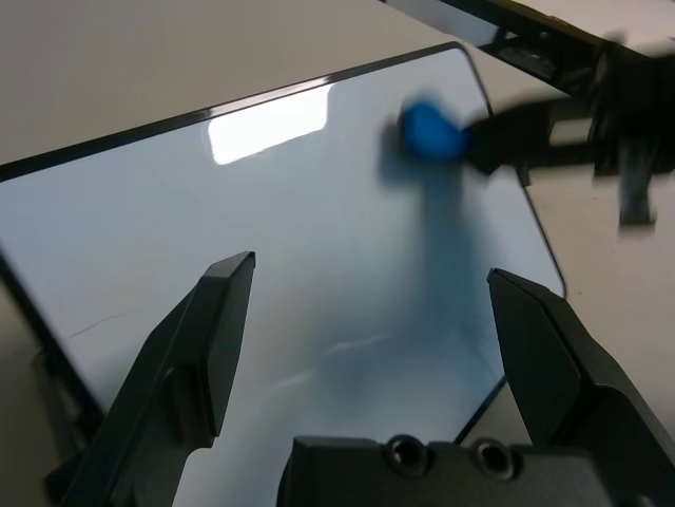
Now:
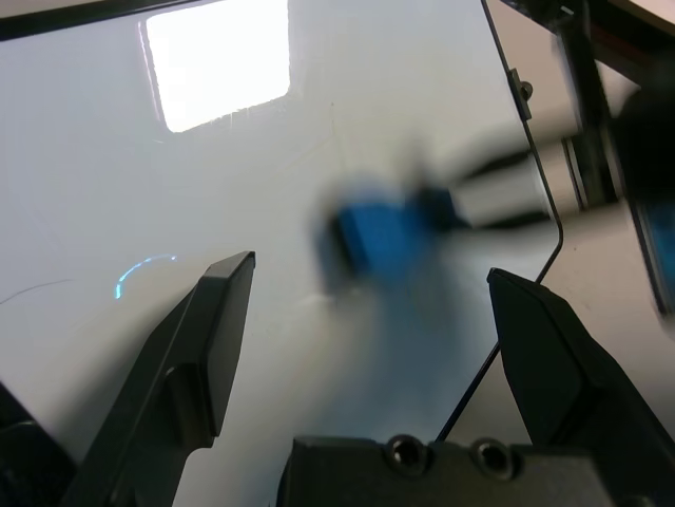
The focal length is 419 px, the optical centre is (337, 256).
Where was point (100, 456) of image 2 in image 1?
on the gripper
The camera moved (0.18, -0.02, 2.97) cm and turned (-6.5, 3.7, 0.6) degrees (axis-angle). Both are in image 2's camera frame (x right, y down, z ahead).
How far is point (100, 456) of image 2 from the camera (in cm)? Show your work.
Match in image 1: it moves with the camera, so can't triangulate
Depth ~ 6.1 cm
